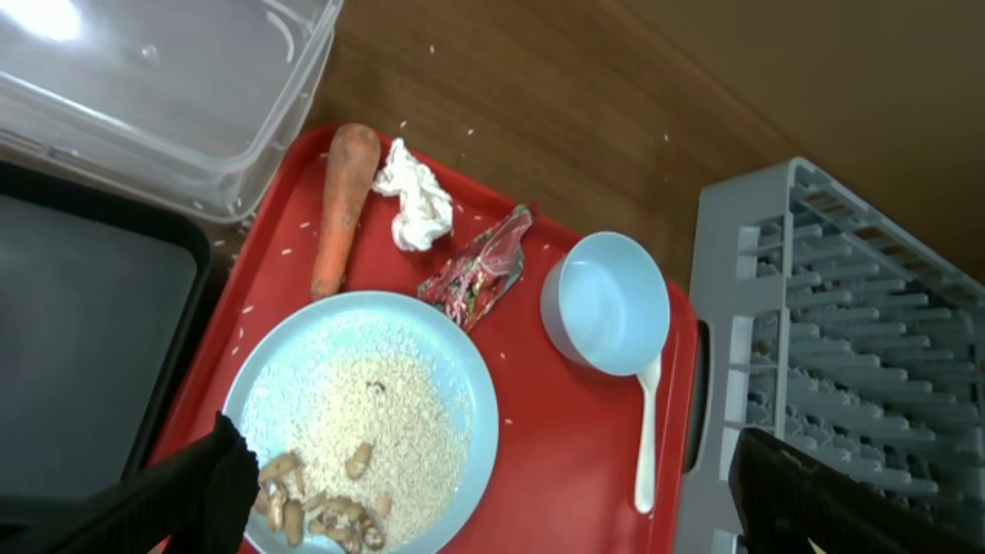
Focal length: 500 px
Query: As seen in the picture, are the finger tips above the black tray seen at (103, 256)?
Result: no
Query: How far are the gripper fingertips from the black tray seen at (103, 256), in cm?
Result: ~31.0 cm
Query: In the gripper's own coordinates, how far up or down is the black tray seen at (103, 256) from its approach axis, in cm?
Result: down 4.6 cm
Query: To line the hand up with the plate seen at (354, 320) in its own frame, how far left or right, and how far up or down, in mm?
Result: left 97 mm, down 109 mm
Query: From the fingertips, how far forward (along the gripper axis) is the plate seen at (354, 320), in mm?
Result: ~230 mm
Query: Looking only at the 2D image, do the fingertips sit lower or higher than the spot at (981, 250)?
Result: lower
